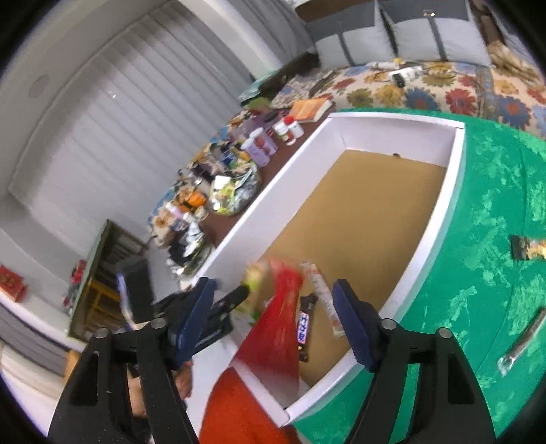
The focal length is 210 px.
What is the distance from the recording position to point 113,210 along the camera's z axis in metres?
2.255

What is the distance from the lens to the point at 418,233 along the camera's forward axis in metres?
0.279

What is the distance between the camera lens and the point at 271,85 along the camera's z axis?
1263 mm

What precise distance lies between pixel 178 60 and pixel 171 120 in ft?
2.914

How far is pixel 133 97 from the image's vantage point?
73.89 inches

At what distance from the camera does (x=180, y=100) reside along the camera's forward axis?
7.335 feet

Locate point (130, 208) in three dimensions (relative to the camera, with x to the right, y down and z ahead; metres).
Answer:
(-1.914, -0.246, 2.405)

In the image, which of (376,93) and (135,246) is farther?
(135,246)

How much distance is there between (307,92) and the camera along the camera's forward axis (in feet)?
3.404

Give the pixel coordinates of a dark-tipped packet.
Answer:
(527, 247)

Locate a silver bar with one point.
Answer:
(522, 342)

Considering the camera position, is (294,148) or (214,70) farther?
(214,70)

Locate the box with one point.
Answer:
(457,170)

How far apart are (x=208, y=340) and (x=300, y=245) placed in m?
0.263

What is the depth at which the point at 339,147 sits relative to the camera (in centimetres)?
48.1

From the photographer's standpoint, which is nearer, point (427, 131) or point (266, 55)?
point (427, 131)

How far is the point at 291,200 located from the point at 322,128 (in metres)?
0.186

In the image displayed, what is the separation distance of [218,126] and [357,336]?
302.7 cm

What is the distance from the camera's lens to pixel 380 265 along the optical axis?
29.5 centimetres

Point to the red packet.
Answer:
(278, 328)

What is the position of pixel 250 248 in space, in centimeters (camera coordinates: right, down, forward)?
(-4.3, 4.5, 43.9)
